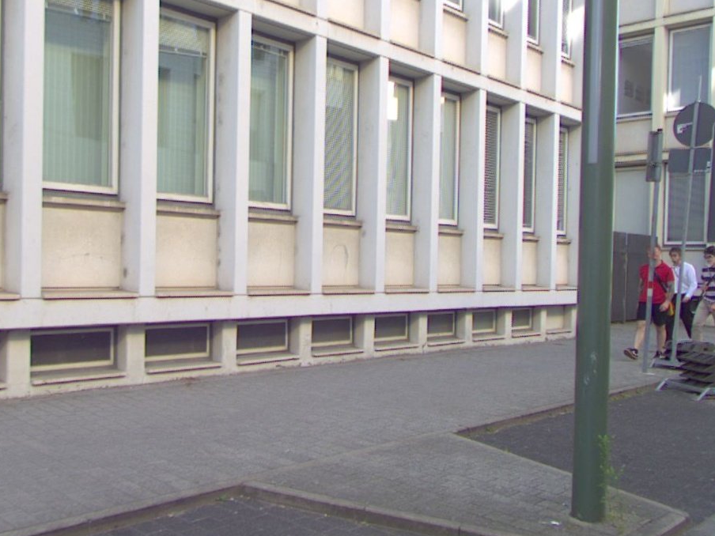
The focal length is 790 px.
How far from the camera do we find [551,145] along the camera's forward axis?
49.0ft

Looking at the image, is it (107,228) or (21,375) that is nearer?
(21,375)

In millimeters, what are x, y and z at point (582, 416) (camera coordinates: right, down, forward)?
(2179, 1417, 8415)

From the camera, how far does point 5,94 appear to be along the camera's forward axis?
6503mm

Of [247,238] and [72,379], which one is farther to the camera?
[247,238]

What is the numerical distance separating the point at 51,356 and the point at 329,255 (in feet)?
13.4

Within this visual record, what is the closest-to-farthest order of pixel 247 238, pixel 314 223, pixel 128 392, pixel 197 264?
pixel 128 392 < pixel 197 264 < pixel 247 238 < pixel 314 223

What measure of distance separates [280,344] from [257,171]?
2081 mm

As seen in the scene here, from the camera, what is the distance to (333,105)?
34.2ft

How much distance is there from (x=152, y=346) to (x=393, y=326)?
4.34 meters

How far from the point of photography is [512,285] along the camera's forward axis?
44.0ft

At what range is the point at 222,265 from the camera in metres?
8.59

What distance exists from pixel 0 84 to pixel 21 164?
29.5 inches

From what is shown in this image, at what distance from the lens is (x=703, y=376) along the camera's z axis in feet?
35.6

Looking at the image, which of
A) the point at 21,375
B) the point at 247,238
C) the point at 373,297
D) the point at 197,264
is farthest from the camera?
the point at 373,297

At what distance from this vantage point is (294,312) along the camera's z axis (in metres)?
9.42

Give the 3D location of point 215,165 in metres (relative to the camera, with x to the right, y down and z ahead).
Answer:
(-1.55, -1.09, 8.54)

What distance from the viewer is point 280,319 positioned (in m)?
9.49

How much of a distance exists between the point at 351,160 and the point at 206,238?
9.41ft

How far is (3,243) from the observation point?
21.3 ft

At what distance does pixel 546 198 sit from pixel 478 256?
2.89 metres

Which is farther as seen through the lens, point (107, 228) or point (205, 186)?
point (205, 186)

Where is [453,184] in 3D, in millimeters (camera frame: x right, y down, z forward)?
(1428, -1240, 12665)
